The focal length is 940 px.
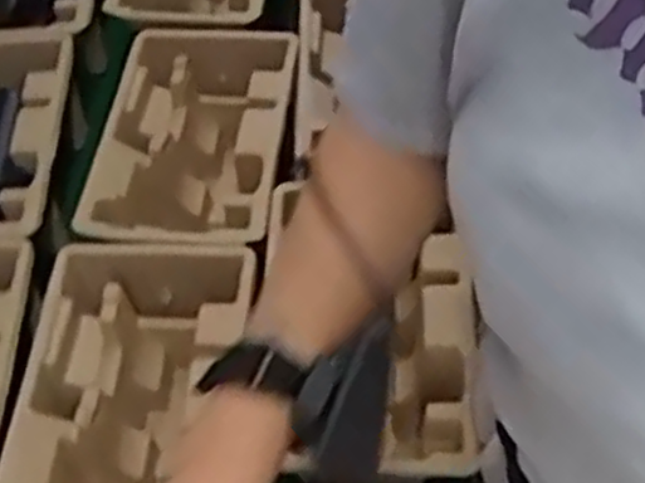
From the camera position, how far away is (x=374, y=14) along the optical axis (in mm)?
410

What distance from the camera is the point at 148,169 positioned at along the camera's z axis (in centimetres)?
74.3

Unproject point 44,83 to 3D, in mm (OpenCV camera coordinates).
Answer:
(-233, -132, 783)

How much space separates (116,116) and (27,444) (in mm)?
278

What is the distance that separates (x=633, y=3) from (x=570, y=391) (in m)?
0.137

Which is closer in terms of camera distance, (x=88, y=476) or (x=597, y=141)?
(x=597, y=141)

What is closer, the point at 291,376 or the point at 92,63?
the point at 291,376

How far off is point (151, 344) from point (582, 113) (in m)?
0.470

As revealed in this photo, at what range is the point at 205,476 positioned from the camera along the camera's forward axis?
44.0cm

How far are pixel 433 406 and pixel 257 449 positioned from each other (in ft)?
0.595

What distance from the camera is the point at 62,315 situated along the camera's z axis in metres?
0.654

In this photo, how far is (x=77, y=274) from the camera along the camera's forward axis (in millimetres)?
664

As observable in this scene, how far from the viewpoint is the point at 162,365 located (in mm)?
693

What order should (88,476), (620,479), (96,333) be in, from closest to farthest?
1. (620,479)
2. (88,476)
3. (96,333)

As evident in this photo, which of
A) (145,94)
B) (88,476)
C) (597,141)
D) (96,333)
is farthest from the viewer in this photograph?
(145,94)

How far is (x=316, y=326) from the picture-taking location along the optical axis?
1.526 ft

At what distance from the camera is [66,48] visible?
799mm

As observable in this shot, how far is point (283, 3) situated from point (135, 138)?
0.618 feet

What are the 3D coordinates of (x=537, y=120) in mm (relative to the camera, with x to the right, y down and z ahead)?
(66, -37, 286)

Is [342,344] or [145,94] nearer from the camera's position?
[342,344]

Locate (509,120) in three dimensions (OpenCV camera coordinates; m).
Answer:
(0.060, -0.039, 0.297)

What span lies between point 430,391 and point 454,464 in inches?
2.42

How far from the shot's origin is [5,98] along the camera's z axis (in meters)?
0.815
